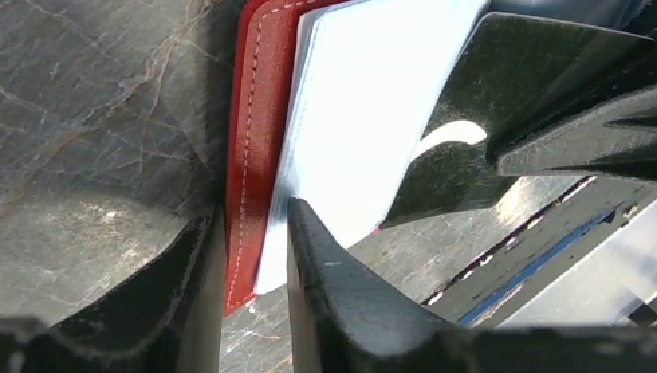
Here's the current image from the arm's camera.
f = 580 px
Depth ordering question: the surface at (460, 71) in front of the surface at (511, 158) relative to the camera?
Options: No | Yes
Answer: Yes
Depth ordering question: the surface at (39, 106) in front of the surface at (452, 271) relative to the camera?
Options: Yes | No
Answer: Yes
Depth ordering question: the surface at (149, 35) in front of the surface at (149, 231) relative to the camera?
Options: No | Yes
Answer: Yes
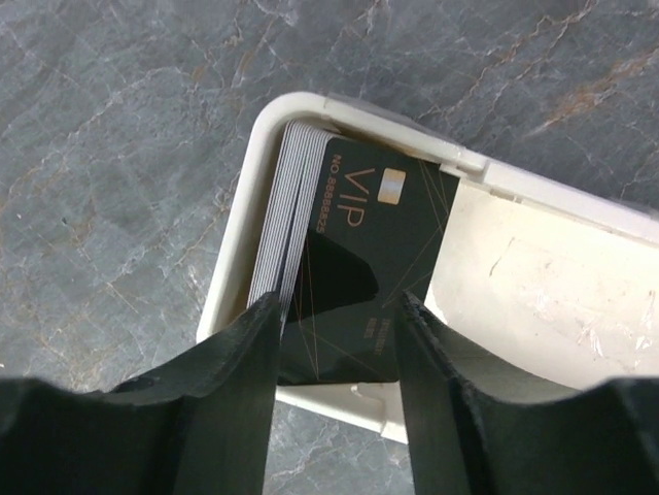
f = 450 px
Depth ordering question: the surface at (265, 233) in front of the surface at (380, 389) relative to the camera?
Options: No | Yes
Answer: Yes
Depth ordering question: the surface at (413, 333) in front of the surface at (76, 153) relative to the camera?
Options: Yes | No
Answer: Yes
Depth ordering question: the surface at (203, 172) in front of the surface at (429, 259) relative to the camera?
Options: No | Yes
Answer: No
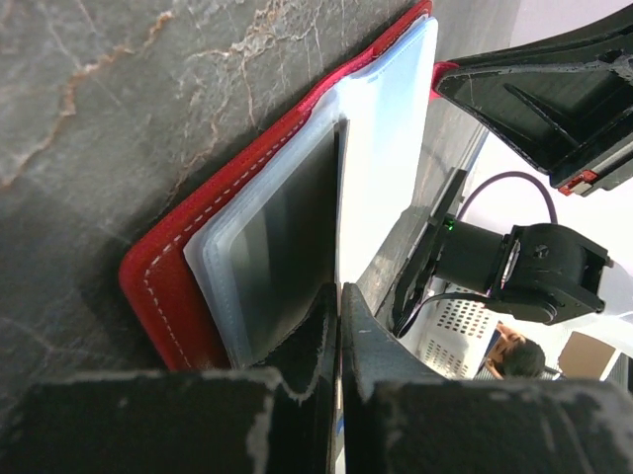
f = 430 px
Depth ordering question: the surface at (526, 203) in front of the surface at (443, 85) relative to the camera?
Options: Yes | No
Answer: No
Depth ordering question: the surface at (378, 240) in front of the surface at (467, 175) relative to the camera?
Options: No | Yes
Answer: Yes
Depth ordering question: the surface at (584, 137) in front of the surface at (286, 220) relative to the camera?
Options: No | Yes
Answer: No
